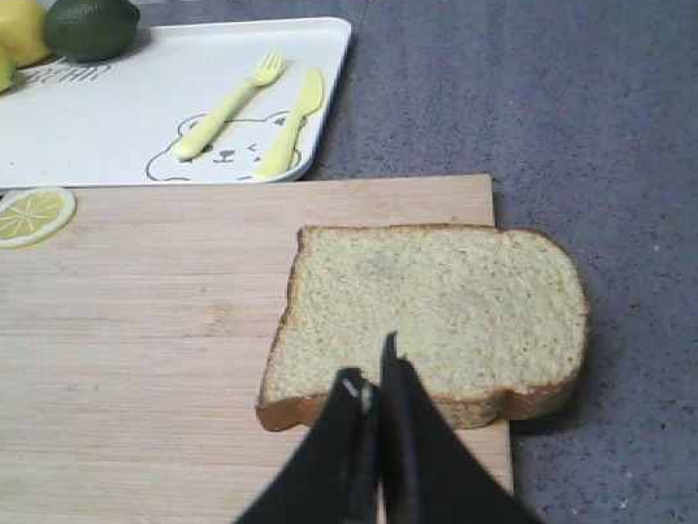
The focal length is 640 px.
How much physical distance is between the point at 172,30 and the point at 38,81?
13.3 centimetres

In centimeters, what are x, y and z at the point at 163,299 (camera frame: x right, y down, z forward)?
(-10.0, 2.0, 34.9)

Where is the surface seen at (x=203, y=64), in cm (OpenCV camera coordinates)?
(-13.3, -18.0, 58.4)

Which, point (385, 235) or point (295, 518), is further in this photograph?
point (385, 235)

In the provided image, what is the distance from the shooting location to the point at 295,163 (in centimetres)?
44.3

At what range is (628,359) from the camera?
0.30 meters

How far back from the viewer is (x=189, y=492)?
0.27m

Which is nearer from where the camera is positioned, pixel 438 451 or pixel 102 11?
pixel 438 451

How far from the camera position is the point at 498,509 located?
7.1 centimetres

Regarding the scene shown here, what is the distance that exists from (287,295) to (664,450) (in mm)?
179

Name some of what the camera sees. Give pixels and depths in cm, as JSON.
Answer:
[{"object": "bread", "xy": [434, 312], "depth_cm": 29.7}]

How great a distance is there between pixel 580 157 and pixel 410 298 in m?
0.19

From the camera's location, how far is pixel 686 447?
0.27 m

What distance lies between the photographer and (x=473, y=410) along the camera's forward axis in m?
0.26

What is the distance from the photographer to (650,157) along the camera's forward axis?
40.9 cm

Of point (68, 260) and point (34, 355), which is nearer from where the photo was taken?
point (34, 355)

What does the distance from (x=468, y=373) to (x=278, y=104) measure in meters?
0.32

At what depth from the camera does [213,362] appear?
315mm
